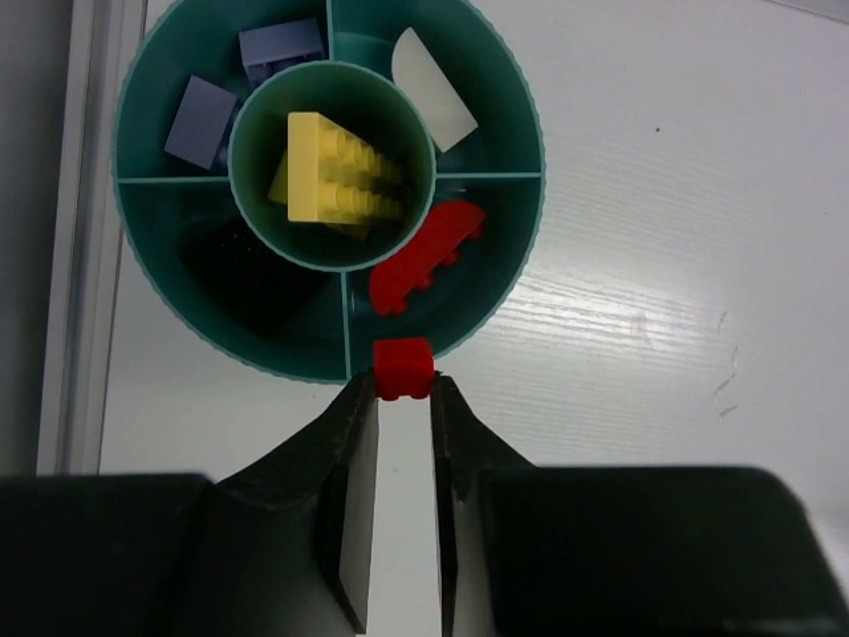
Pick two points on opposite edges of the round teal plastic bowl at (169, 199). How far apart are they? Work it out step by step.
Physical span ~ 14.7 cm
Edges: (117, 191), (543, 191)
Span in the image = 543 - 117 = 426 px
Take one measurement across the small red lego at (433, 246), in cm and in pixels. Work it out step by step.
Physical span ~ 6.1 cm
Edges: (374, 307), (474, 204)
Span in the image = sqrt((474 - 374)**2 + (307 - 204)**2) = 144 px
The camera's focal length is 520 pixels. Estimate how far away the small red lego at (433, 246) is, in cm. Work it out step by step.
Distance from the camera = focal length * physical span / span in the image = 520 * 6.1 / 144 = 22.0 cm
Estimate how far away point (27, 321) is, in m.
0.278
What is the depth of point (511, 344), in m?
0.295
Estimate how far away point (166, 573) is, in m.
0.032
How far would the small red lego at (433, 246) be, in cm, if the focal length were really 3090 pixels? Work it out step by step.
Distance from the camera = focal length * physical span / span in the image = 3090 * 6.1 / 144 = 130.9 cm
